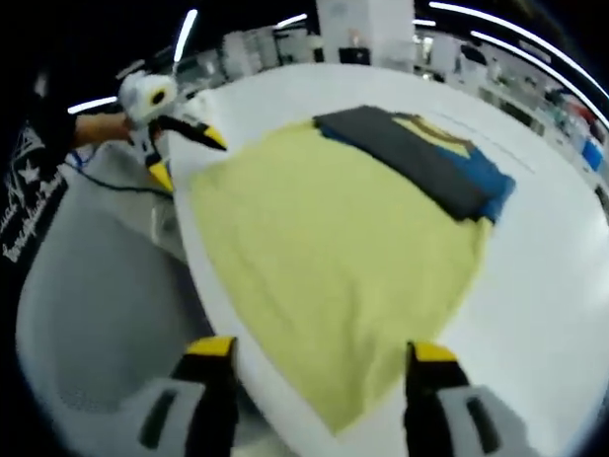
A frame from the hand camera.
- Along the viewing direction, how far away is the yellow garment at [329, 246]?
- roughly 178 millimeters
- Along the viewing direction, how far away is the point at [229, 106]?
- roughly 617 millimeters
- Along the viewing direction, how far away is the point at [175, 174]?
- roughly 339 millimeters
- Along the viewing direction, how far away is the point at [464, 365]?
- roughly 92 millimeters
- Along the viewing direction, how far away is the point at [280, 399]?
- roughly 105 millimeters
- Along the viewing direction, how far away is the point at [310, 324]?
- roughly 138 millimeters
